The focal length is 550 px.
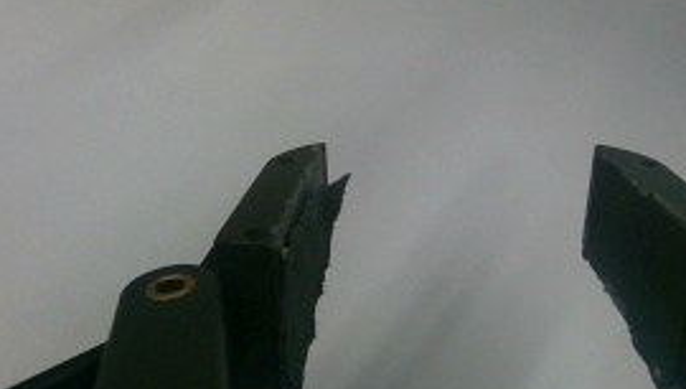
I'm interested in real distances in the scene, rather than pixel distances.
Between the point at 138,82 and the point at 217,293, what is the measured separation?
15.2 cm

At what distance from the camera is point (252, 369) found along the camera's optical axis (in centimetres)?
7.7

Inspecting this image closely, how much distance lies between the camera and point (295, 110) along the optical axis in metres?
0.195

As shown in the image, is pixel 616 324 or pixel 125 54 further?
pixel 125 54

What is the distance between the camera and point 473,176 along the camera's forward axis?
18.1 centimetres

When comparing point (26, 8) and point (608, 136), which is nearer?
point (608, 136)

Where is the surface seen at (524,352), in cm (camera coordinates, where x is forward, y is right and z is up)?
(15.3, 5.1, -4.4)

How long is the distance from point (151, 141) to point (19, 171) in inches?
1.54

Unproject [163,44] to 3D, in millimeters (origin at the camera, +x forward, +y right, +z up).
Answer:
(210, -66, 56)

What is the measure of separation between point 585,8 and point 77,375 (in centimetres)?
22.8

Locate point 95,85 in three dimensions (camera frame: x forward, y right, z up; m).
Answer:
(0.200, -0.086, 0.039)

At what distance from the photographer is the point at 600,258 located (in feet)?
0.301

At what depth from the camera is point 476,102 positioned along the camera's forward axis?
19.6cm

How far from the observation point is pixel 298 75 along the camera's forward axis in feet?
0.665

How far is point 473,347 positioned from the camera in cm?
15.4

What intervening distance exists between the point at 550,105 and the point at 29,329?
17.7 centimetres

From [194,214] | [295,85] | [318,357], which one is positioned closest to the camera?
[318,357]

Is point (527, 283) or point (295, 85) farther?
point (295, 85)

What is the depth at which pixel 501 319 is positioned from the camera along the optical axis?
0.516ft

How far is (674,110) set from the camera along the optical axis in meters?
0.195

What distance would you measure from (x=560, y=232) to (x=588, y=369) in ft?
0.138

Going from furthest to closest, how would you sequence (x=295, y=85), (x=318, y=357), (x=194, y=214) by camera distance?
(x=295, y=85) > (x=194, y=214) > (x=318, y=357)
